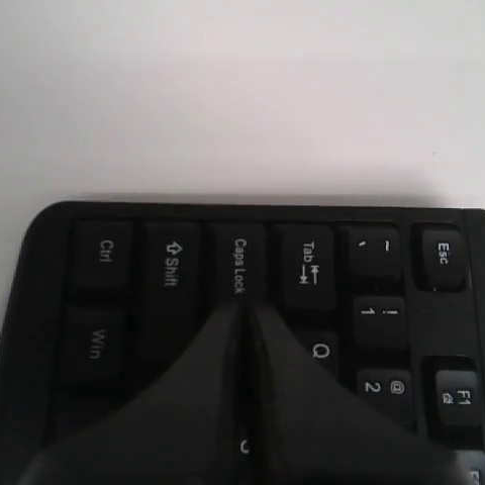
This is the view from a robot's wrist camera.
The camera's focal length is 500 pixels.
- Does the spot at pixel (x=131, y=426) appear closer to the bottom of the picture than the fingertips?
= yes
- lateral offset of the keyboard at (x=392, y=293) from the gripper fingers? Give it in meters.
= right 0.042
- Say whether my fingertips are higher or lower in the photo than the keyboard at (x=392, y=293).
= lower
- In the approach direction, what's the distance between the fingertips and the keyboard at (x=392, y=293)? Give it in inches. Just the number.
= 0.9
